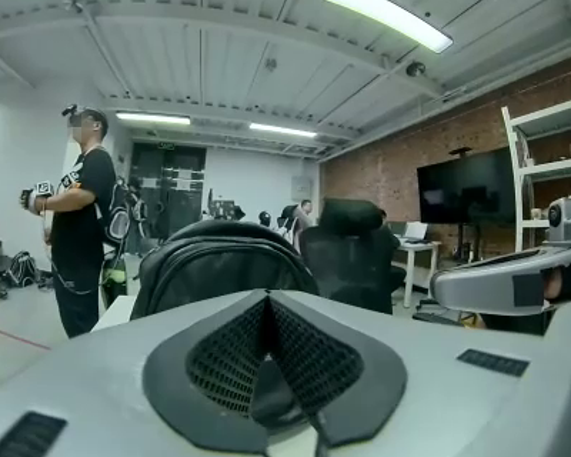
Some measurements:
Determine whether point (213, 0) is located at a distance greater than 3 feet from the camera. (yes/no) yes
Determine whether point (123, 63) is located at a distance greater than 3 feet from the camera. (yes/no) yes
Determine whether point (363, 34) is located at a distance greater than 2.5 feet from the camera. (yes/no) yes
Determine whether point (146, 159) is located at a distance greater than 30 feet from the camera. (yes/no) no
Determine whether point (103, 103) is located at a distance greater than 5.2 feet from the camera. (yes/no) yes
